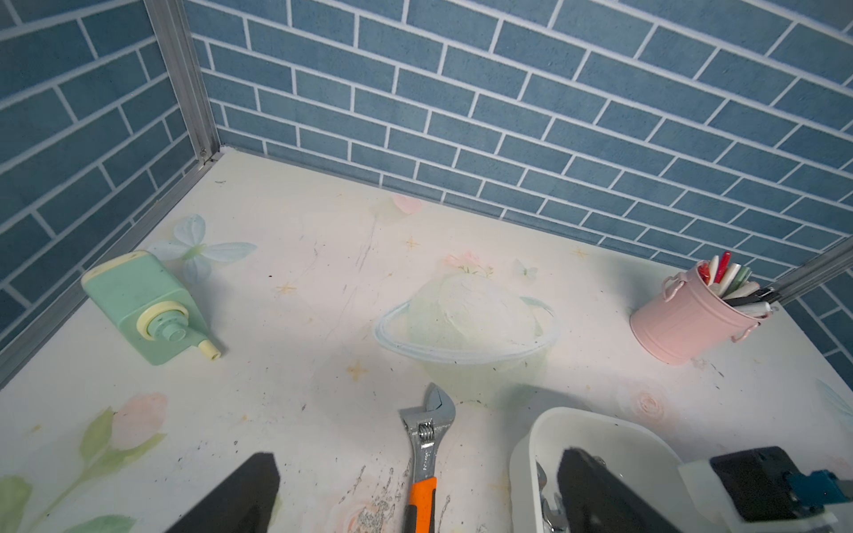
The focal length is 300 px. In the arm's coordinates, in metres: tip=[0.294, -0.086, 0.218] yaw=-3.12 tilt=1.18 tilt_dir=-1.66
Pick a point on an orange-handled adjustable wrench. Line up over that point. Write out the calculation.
Orange-handled adjustable wrench: pixel (428, 420)
Spot straight below the gripper: (354, 515)
Gap right in the picture ≈ 0.064 m
Gap up in the picture ≈ 0.074 m
Picture right, in the arm's axes = (cos(yaw), sin(yaw)) = (cos(-3.12), sin(-3.12)) = (-1.000, -0.022)
Picture up, in the arm's axes = (-sin(yaw), cos(yaw)) = (0.022, -1.000)
Move = gap right · picture right + gap up · picture up = 0.064 · (-1.000, -0.022) + 0.074 · (0.022, -1.000) = (-0.062, -0.075) m
Target = tip + move = (0.294, -0.086) + (-0.062, -0.075) = (0.232, -0.161) m
Length of the move = √((-0.062)² + (-0.075)²) = 0.097 m
Lined up before the move (within 0.02 m)? 0.097 ≥ 0.02, so no
